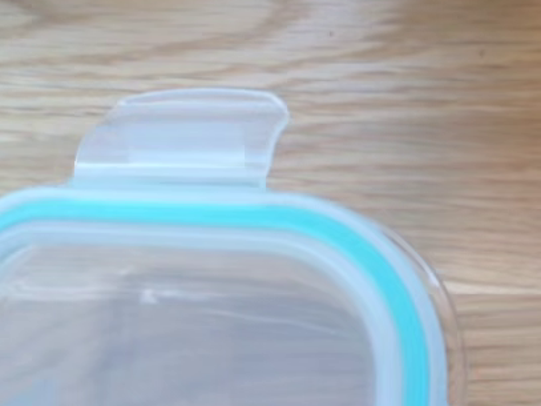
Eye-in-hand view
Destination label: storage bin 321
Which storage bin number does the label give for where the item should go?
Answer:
The item should go to storage bin 321.
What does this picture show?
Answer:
It shows part of a clear lidded container with a turquoise seal, resting on a wood-grain surface.
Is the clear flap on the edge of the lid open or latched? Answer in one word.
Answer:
Open
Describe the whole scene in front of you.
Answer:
A clear food container with a transparent lid sits on a surface with light wood grain, and only part of it is in view. A turquoise seal runs around the lid's rounded edge, and a clear flap sticks out from one side. The picture is a little blurry, and nothing else is on the visible part of the surface.
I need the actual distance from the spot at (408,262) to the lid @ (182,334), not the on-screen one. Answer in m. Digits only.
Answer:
0.071
